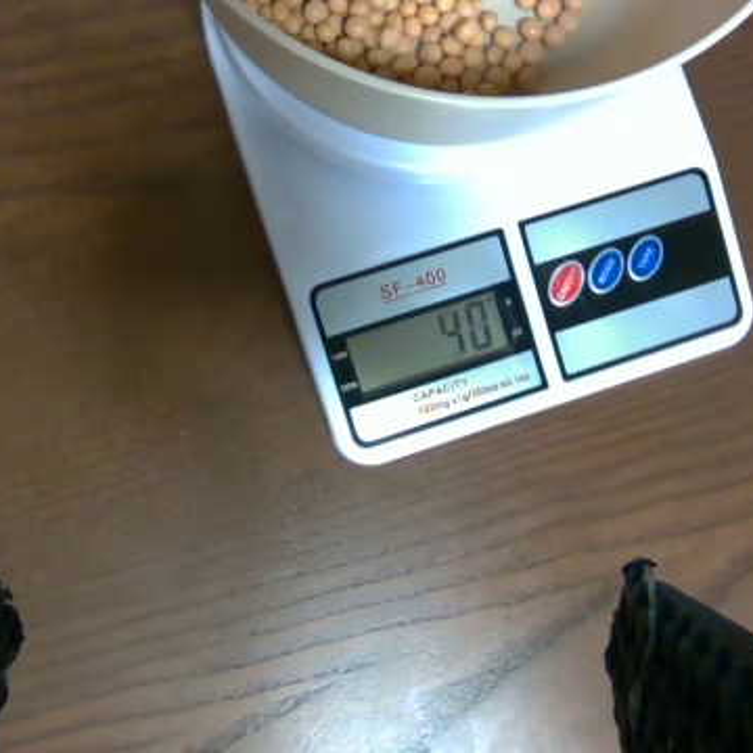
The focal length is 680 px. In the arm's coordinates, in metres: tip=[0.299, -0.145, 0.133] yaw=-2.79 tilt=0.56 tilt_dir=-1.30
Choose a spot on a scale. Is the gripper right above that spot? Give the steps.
Scale: at (270, 170)
Spot straight below the gripper: (295, 517)
Gap right in the image ≈ -0.010 m
Gap up in the image ≈ 0.113 m
Image right, in the arm's axes = (cos(yaw), sin(yaw)) = (cos(-2.79), sin(-2.79)) = (-0.939, -0.344)
Image up, in the arm's axes = (-sin(yaw), cos(yaw)) = (0.344, -0.939)
Move = gap right × image right + gap up × image up = -0.010 × (-0.939, -0.344) + 0.113 × (0.344, -0.939) = (0.048, -0.103) m
New position = tip + move = (0.299, -0.145) + (0.048, -0.103) = (0.347, -0.248) m
Length of the move = √(0.048² + (-0.103)²) = 0.114 m
Lined up (within 0.02 m)? 0.114 ≥ 0.02, so no
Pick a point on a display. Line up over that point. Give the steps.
Display: at (442, 333)
Spot straight below the gripper: (295, 517)
Gap right in the image ≈ 0.047 m
Gap up in the image ≈ 0.062 m
Image right, in the arm's axes = (cos(yaw), sin(yaw)) = (cos(-2.79), sin(-2.79)) = (-0.939, -0.344)
Image up, in the arm's axes = (-sin(yaw), cos(yaw)) = (0.344, -0.939)
Move = gap right × image right + gap up × image up = 0.047 × (-0.939, -0.344) + 0.062 × (0.344, -0.939) = (-0.023, -0.074) m
New position = tip + move = (0.299, -0.145) + (-0.023, -0.074) = (0.276, -0.219) m
Length of the move = √((-0.023)² + (-0.074)²) = 0.077 m
Lined up already (within 0.02 m)? 0.077 ≥ 0.02, so no
